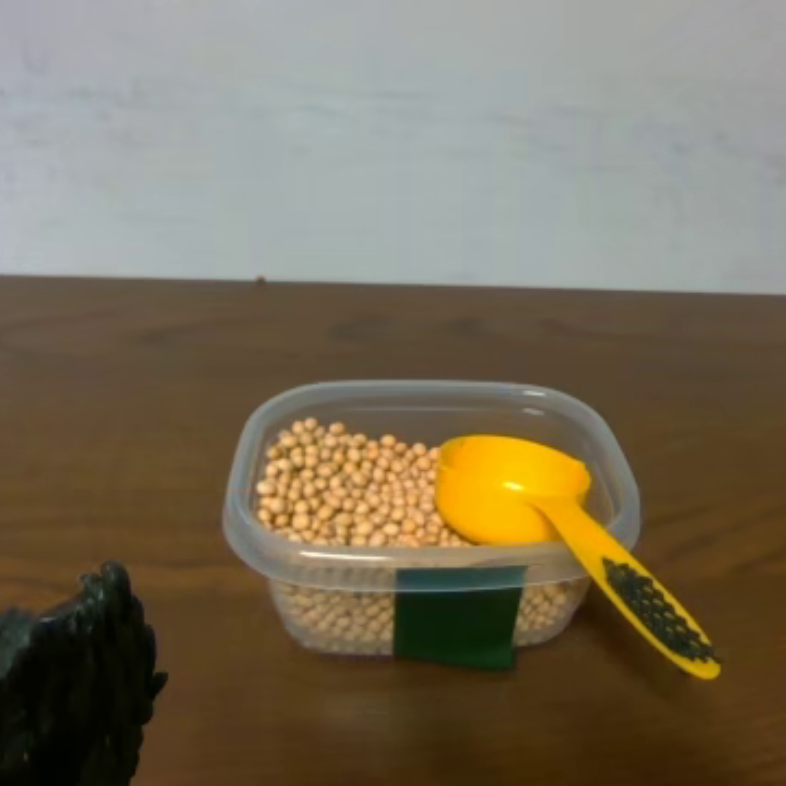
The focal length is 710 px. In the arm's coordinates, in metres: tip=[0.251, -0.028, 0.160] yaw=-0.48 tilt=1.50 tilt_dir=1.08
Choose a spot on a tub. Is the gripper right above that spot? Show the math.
Tub: at (322, 577)
Where the gripper would land: below the image
Gap right in the image ≈ -0.049 m
Gap up in the image ≈ 0.111 m
Image right, in the arm's axes = (cos(yaw), sin(yaw)) = (cos(-0.48), sin(-0.48)) = (0.887, -0.462)
Image up, in the arm's axes = (-sin(yaw), cos(yaw)) = (0.462, 0.887)
Move = gap right × image right + gap up × image up = -0.049 × (0.887, -0.462) + 0.111 × (0.462, 0.887) = (0.008, 0.121) m
Goal = tip + move = (0.251, -0.028) + (0.008, 0.121) = (0.259, 0.093) m
Length of the move = √(0.008² + 0.121²) = 0.121 m
Lined up (within 0.02 m)? 0.121 ≥ 0.02, so no
